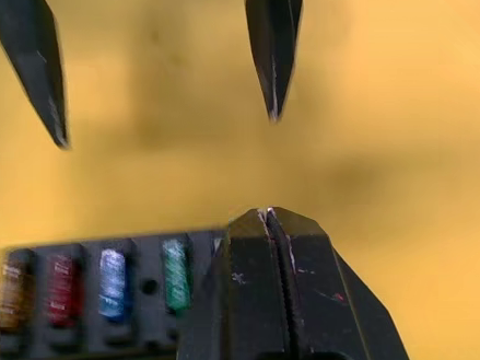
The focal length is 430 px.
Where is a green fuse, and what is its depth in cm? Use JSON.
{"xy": [178, 280], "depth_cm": 12.7}
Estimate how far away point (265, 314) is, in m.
0.062
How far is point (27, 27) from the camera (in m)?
0.133
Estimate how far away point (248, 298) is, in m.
0.064
